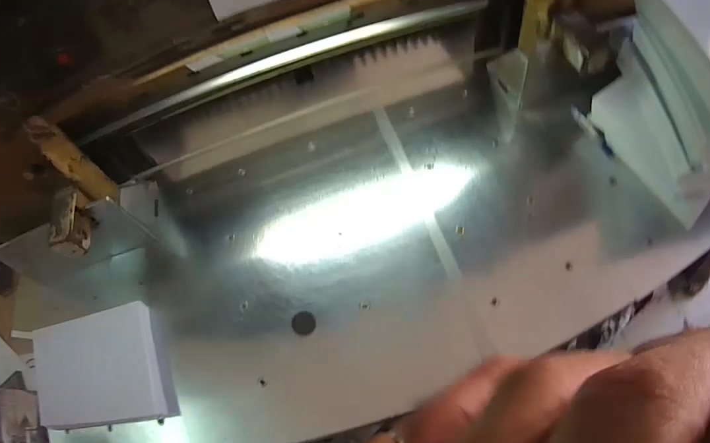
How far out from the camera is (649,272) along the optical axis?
1.818 feet

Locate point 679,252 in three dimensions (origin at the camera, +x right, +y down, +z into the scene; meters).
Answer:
(0.571, 0.077, 0.556)

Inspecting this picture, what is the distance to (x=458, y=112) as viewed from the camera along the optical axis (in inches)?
30.32

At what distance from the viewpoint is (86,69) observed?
38.3 centimetres

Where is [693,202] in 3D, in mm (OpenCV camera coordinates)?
(590, -11, 535)

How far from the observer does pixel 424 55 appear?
99.3 cm

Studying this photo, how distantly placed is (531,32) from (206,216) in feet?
2.323

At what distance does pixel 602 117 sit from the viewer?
2.129 ft

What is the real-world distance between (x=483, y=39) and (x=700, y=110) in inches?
19.40

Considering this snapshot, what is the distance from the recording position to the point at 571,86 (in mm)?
632

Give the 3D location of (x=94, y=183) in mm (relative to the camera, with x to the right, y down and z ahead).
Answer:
(-468, -53, 624)

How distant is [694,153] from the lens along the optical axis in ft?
1.499

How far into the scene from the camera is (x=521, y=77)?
0.671 meters

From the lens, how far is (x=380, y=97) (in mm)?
1021
